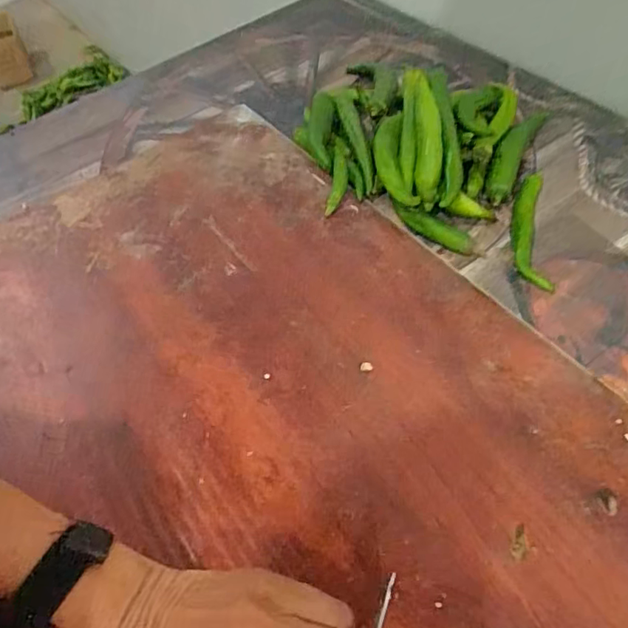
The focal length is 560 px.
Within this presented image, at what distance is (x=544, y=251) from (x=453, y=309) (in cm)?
11.2

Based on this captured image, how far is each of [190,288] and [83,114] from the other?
0.378m

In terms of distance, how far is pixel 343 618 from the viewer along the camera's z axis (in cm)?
28.1

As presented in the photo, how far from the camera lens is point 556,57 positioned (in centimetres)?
127.3

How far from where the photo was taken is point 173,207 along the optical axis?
22.02 inches

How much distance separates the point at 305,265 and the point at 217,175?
0.170 m

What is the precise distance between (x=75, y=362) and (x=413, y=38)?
0.610 metres

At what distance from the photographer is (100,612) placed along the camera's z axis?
10.31 inches

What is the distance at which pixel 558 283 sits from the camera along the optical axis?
468mm

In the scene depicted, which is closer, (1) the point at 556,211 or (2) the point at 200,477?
(2) the point at 200,477

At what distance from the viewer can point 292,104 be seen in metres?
0.696

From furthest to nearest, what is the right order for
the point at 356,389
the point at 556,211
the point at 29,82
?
1. the point at 29,82
2. the point at 556,211
3. the point at 356,389

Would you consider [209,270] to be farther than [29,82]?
No

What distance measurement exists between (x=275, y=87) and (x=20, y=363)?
0.442 m

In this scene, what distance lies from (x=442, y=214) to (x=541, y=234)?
0.090 metres

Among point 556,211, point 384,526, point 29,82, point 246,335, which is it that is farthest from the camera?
point 29,82

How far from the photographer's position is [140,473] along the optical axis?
0.389 m

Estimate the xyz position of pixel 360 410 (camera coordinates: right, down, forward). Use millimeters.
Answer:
(33, 70, 403)

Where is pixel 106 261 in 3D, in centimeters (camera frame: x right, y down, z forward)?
(-19.5, -4.9, 52.2)

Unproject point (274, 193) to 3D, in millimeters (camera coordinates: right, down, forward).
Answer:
(-40, -122, 563)

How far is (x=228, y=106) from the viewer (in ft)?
2.235

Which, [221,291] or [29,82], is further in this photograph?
[29,82]

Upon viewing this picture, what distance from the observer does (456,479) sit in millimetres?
364
